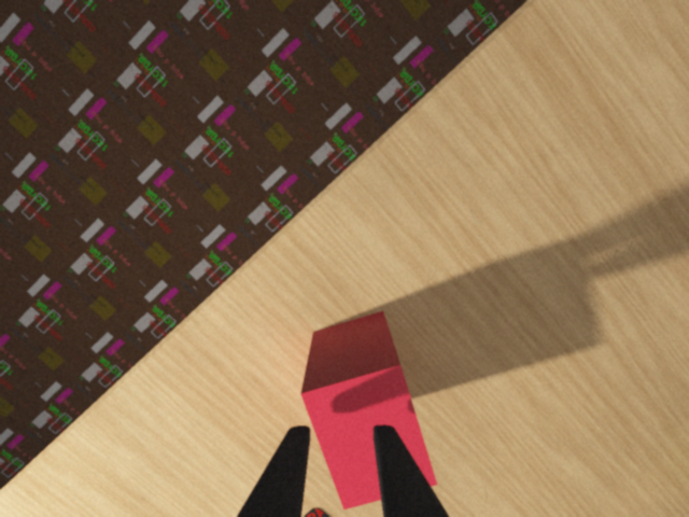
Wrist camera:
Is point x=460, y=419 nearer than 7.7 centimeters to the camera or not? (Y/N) N
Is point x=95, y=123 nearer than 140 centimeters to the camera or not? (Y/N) Y
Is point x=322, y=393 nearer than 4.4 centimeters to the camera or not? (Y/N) N
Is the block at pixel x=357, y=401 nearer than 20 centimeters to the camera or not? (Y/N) Y
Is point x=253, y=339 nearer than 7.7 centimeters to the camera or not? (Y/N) N
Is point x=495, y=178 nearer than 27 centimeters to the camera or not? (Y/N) Y
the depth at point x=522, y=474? 17.0 centimeters
